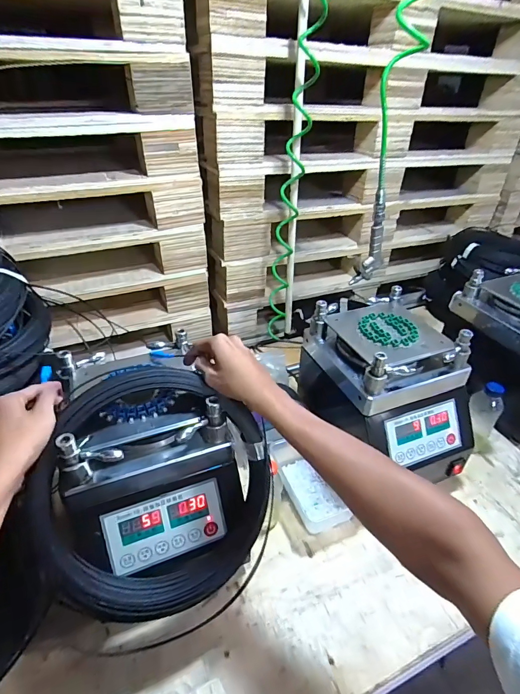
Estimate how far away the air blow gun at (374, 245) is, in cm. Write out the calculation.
Opposite edges: (383, 189), (354, 284)
Real span: about 19.8 cm
Apparent span = sqrt((383 - 354)^2 + (284 - 189)^2) = 99 px
Focal length: about 380 px
Distance = focal length * real span / apparent span = 380 * 19.8 / 99 = 76.0 cm
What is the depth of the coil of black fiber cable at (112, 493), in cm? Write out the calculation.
Opposite edges: (146, 367), (146, 621)
Real span: about 32.1 cm
Apparent span = 621 - 367 = 254 px
Distance = focal length * real span / apparent span = 380 * 32.1 / 254 = 48.0 cm
